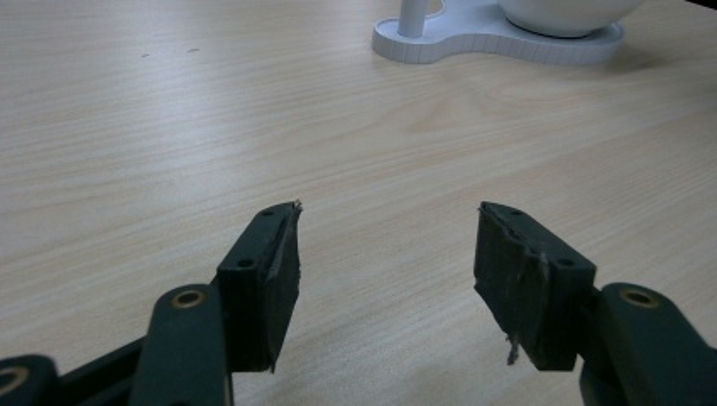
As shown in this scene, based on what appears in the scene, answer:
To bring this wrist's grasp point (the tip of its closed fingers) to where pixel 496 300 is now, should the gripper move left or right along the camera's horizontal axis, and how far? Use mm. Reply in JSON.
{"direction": "right", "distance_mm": 24}

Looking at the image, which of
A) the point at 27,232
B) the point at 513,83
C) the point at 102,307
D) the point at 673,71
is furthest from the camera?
the point at 673,71

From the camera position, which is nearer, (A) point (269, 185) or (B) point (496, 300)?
(B) point (496, 300)

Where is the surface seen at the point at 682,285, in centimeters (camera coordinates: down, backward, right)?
(3.3, -14.7, 13.1)

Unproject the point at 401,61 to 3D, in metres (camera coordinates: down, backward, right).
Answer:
(-0.109, -0.282, 0.033)

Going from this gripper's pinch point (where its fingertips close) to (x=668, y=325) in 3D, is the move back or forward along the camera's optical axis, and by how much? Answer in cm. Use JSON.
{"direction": "back", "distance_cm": 5.8}

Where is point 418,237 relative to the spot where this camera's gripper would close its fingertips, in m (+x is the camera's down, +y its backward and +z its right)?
(0.007, -0.043, 0.016)

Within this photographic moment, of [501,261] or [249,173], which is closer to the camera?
[501,261]

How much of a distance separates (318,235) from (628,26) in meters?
0.442

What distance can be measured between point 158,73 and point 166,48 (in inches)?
1.72

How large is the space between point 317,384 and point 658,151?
0.778ft

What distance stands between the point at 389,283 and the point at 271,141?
106 millimetres

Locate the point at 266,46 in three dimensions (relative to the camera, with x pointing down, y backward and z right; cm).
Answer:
(-12.5, -29.2, -7.3)

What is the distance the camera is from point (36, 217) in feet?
0.492

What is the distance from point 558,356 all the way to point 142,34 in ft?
1.144

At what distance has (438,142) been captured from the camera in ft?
0.684

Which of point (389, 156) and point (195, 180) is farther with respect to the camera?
point (389, 156)

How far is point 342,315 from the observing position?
0.128 metres

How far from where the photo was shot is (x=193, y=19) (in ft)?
1.056

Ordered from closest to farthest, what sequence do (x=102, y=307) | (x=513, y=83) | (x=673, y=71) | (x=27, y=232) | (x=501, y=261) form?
(x=501, y=261) → (x=102, y=307) → (x=27, y=232) → (x=513, y=83) → (x=673, y=71)

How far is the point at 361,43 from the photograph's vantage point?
30.8cm

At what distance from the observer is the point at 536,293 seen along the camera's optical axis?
2.84 inches

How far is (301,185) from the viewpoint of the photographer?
0.175 m

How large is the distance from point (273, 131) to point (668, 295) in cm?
19.7

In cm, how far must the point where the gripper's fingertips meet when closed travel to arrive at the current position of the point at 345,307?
3.7

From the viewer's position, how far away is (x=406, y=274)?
0.142 metres

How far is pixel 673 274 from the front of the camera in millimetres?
151
